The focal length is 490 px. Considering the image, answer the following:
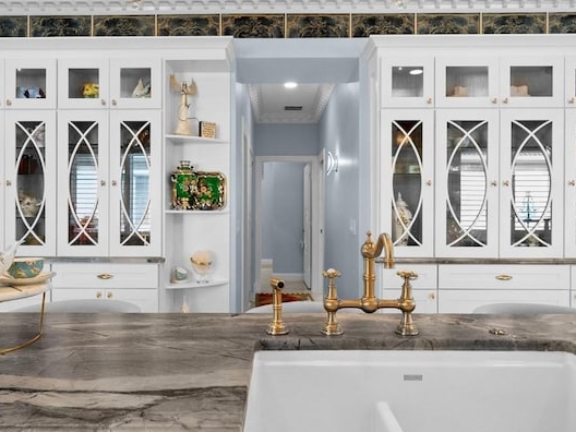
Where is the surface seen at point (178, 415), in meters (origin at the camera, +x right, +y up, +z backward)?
(-0.17, -0.30, -0.73)

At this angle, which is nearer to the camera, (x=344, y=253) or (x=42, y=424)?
(x=42, y=424)

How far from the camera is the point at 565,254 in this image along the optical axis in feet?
10.2

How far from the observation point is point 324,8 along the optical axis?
3.37 meters

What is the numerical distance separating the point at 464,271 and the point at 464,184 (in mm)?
538

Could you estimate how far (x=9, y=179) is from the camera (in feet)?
10.1

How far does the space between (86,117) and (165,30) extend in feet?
2.78

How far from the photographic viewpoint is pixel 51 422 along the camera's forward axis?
698 millimetres

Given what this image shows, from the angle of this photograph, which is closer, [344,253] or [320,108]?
[344,253]

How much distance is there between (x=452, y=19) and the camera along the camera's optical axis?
11.1 ft

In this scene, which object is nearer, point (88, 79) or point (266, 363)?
point (266, 363)

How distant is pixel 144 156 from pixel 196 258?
78 centimetres

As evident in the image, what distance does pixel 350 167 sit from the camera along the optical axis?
161 inches

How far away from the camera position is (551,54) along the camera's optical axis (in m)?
3.12

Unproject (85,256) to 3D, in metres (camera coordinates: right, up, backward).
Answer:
(-1.29, -0.26, -3.07)

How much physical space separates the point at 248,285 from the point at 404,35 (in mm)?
3068

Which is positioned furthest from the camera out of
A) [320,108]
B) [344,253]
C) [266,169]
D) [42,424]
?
[266,169]

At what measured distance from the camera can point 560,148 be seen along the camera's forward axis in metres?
3.10

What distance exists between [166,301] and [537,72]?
281 cm

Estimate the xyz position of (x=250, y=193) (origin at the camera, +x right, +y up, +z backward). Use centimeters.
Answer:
(-46, 27, -586)

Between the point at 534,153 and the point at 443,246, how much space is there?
0.81 m

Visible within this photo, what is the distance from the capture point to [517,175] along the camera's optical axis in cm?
312

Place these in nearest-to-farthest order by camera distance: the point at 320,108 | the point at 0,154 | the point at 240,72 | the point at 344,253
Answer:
1. the point at 0,154
2. the point at 240,72
3. the point at 344,253
4. the point at 320,108
